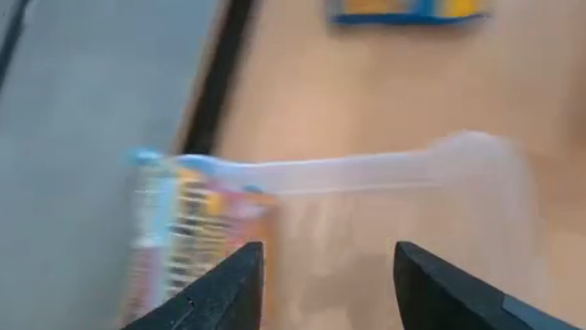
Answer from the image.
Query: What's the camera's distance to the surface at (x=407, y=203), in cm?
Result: 28.1 cm.
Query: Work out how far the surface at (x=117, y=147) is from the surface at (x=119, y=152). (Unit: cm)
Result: 1.9 cm.
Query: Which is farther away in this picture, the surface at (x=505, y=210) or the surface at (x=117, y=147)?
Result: The surface at (x=117, y=147).
